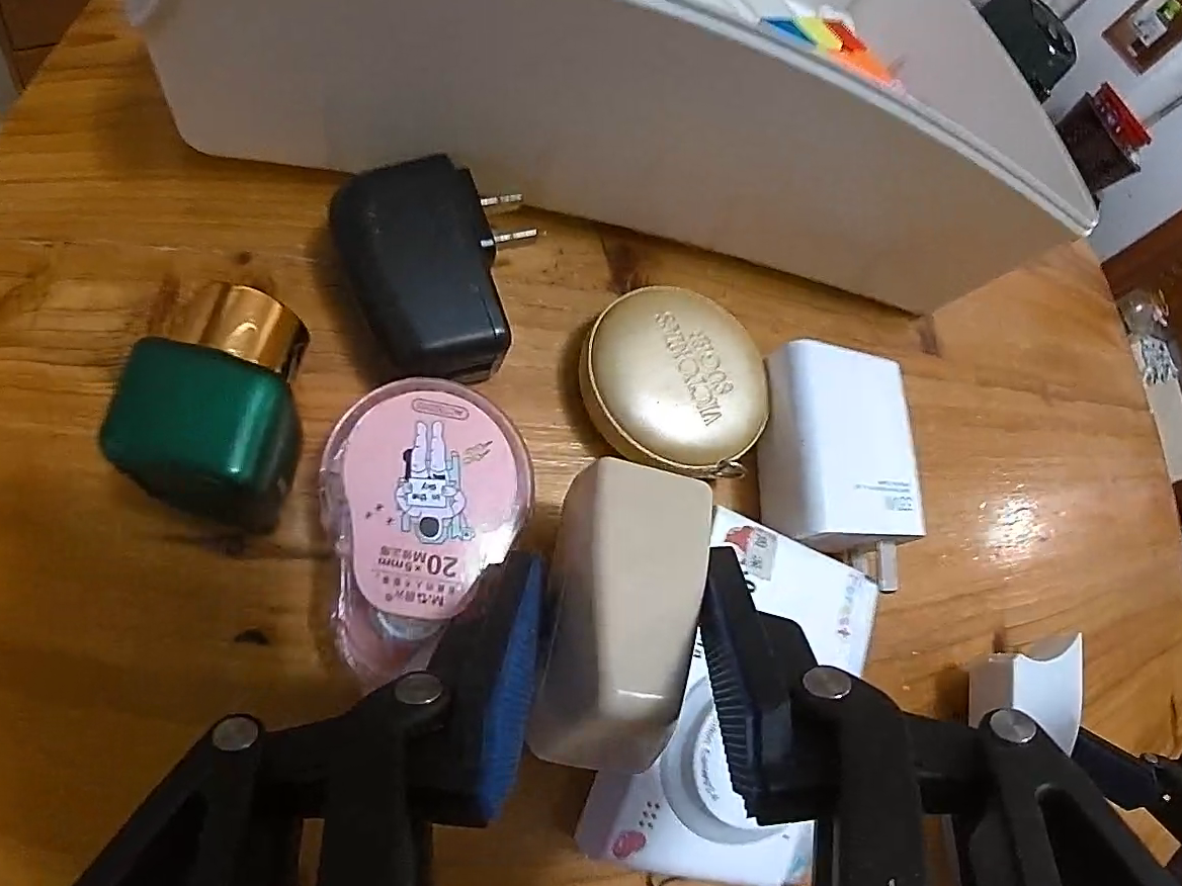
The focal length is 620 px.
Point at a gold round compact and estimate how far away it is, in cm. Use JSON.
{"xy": [678, 376], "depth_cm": 15.5}
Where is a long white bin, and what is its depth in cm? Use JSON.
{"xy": [567, 37], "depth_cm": 11.5}
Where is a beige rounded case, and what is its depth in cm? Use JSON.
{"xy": [622, 604], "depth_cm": 10.2}
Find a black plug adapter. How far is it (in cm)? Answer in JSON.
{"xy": [420, 265], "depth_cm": 13.3}
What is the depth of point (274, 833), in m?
0.053
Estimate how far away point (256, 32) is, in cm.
10.3
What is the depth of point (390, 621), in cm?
11.2
